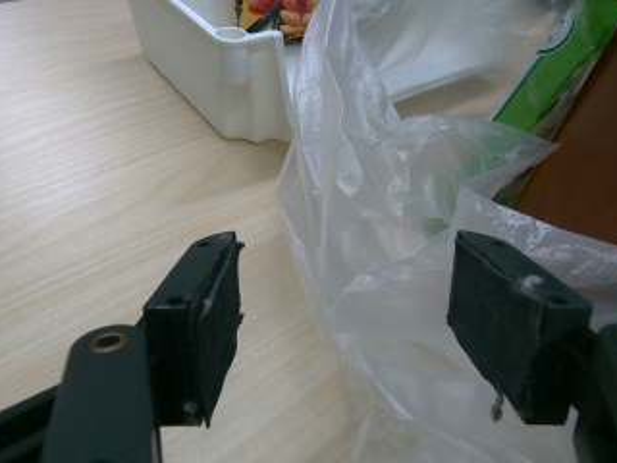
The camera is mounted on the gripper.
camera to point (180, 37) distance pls 25.7 cm
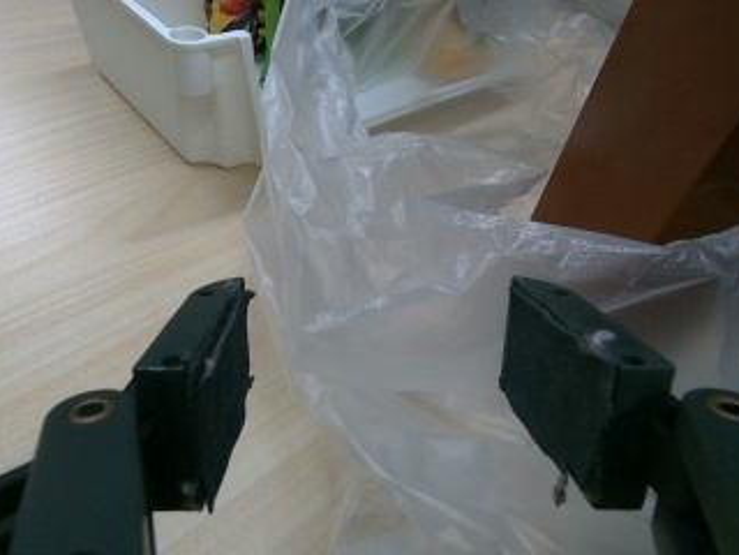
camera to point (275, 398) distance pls 18.9 cm
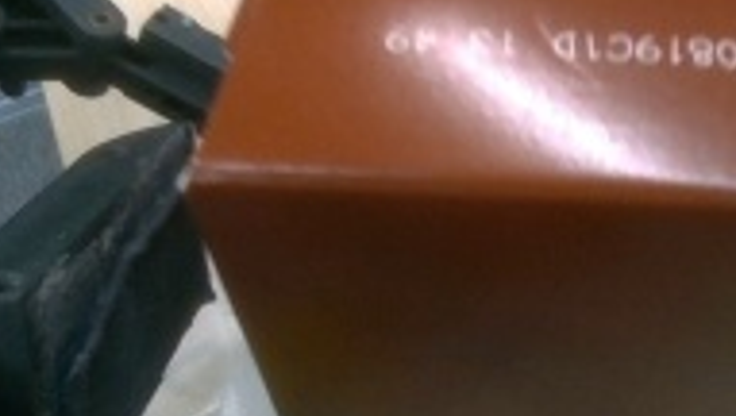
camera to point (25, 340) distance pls 6.7 cm
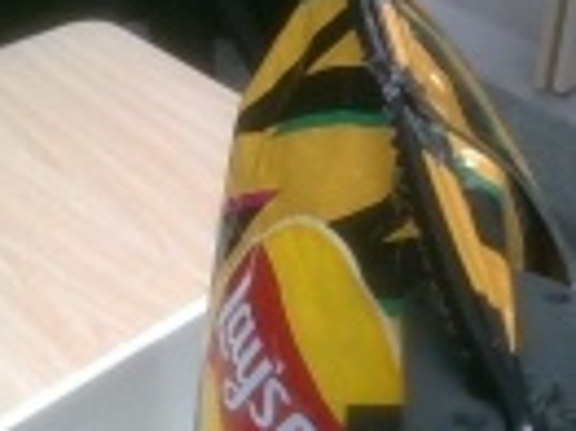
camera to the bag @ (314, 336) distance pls 12.2 cm
